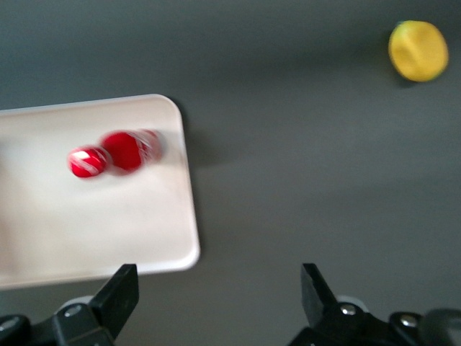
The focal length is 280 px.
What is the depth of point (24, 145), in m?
0.401
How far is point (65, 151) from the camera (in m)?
0.403
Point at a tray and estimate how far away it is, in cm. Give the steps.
Location: (94, 231)
Edges: (82, 102), (101, 278)
Size in pixels = sqrt((101 - 82)^2 + (278 - 102)^2) = 177 px
Physical size ≈ 26.8 cm
Distance from the camera = focal length * physical size / size in pixels = 280 * 26.8 / 177 = 42.4 cm
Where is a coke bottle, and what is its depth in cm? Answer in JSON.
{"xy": [126, 151], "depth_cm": 27.9}
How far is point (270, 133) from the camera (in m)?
0.410
